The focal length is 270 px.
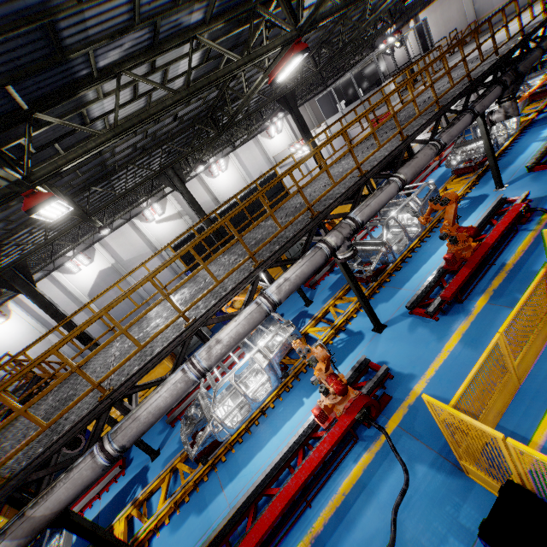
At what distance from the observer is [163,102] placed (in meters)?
6.07

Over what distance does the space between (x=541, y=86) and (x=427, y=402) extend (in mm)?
21523

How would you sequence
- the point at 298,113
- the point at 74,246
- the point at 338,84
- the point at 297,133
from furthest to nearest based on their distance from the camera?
the point at 297,133 → the point at 338,84 → the point at 74,246 → the point at 298,113

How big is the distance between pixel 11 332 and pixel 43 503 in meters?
25.8

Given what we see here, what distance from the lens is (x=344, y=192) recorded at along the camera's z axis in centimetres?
731

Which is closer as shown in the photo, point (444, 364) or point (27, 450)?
point (27, 450)

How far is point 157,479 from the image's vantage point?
27.5 ft

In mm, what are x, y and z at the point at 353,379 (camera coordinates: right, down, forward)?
(2123, 2804, 7266)

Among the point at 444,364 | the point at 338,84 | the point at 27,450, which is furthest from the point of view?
the point at 338,84

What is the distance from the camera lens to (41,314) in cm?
2364

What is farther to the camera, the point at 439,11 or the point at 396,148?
the point at 439,11

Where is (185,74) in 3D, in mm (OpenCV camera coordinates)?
(-2568, -5824, 8016)

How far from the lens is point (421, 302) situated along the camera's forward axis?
8172 millimetres

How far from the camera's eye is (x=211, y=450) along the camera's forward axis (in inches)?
313

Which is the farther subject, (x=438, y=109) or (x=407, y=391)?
(x=438, y=109)

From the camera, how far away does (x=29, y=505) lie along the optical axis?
4586mm

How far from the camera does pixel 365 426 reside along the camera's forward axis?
6367mm

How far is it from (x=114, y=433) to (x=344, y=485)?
4.63 meters

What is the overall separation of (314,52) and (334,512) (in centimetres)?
2043

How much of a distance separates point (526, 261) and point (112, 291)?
94.8 ft

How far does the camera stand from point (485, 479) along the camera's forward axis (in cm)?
428

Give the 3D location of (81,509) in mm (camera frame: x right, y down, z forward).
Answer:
(-6561, 8080, 9352)

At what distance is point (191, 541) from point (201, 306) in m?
5.61
